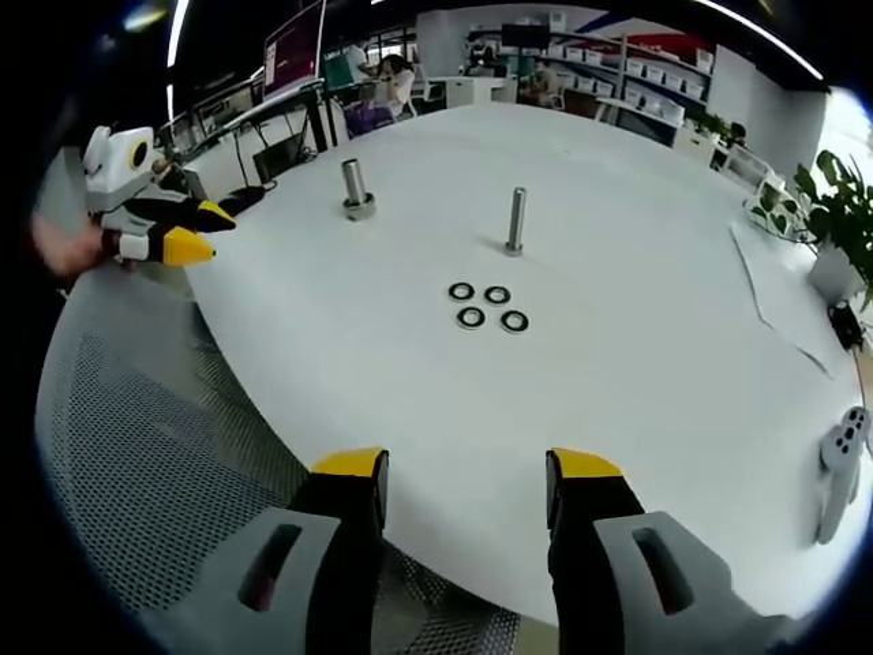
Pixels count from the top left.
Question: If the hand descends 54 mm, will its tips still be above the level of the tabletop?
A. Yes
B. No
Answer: B. No

